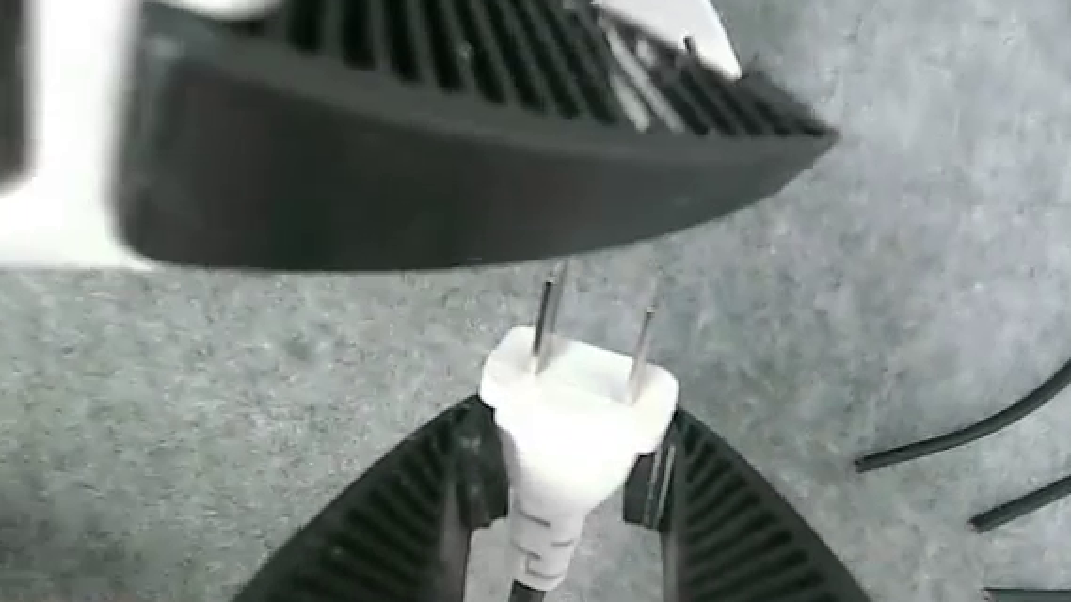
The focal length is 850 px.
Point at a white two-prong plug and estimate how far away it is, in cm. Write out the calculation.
Location: (578, 407)
Edge pixels: (482, 373), (626, 475)
Size in pixels = sqrt((626 - 482)^2 + (475 - 373)^2) = 176 px
True size: about 2.5 cm
Distance from the camera = focal length * true size / size in pixels = 850 * 2.5 / 176 = 12.1 cm
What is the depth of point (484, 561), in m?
0.219
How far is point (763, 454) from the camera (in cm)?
23.0
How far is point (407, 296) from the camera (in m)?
0.202
